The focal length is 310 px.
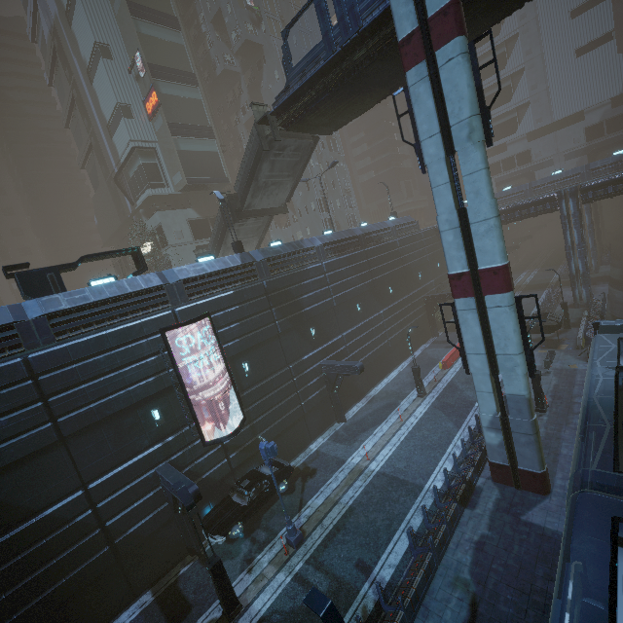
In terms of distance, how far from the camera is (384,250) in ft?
100

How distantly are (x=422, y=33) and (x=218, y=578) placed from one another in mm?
21320

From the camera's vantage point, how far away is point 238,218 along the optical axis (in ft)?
76.7

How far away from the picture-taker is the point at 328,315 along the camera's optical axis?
24578 mm

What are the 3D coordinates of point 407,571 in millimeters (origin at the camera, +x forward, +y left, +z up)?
(11820, -3638, -9881)

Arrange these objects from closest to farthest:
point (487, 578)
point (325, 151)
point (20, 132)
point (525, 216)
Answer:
point (487, 578)
point (525, 216)
point (325, 151)
point (20, 132)

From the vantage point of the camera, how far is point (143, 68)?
33000mm

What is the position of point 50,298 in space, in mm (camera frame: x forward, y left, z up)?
(13570, 11386, 572)

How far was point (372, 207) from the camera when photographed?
226 ft

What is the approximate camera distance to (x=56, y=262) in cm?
7500

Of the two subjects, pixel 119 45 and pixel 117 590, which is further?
pixel 119 45

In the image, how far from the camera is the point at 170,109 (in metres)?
34.4

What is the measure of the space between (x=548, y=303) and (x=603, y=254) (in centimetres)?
2322

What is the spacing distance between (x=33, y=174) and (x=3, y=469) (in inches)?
3432

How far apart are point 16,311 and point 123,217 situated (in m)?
34.6

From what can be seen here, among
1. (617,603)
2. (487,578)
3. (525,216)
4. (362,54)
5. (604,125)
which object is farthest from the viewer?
(604,125)

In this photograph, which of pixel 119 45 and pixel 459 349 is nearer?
pixel 459 349

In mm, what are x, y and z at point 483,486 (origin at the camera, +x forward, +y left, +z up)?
(14727, -8123, -8261)

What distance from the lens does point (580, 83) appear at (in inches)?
2132

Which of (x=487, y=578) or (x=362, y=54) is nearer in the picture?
(x=487, y=578)

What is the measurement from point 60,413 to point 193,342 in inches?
241

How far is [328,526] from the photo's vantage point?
1503 cm

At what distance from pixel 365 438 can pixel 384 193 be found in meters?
57.9
